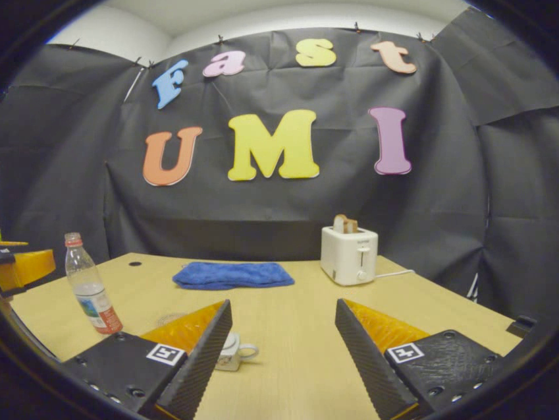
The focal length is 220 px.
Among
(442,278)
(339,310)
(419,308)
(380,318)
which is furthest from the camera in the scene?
(442,278)

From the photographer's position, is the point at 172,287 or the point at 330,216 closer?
the point at 172,287

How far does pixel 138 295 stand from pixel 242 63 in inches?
46.17

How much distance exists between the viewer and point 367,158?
0.704m

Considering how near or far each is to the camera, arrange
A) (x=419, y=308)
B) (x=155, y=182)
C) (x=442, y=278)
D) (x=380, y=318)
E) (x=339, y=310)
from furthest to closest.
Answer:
(x=155, y=182) > (x=442, y=278) > (x=419, y=308) > (x=339, y=310) > (x=380, y=318)

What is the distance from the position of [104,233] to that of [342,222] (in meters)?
1.055

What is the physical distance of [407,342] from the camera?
72 millimetres

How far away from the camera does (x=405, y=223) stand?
0.702m

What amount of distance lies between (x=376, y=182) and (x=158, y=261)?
2.992 ft

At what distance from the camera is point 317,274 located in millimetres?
658

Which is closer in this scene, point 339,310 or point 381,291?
point 339,310

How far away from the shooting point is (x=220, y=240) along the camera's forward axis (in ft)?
2.652

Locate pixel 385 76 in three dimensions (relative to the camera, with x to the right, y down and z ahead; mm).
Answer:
(468, -674, 671)

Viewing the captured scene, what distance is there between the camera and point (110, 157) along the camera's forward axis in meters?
0.772

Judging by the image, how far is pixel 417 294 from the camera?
425mm

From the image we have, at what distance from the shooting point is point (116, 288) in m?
0.433

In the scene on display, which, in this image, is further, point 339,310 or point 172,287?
point 172,287

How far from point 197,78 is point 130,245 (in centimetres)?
102.7

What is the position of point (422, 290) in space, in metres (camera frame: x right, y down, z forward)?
(0.386, 0.249, 0.437)

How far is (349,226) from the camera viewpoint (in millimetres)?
625

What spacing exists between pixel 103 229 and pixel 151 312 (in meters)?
0.697

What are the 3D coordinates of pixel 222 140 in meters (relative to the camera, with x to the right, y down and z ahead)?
(-0.238, -0.330, 0.815)

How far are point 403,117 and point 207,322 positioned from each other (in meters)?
0.884
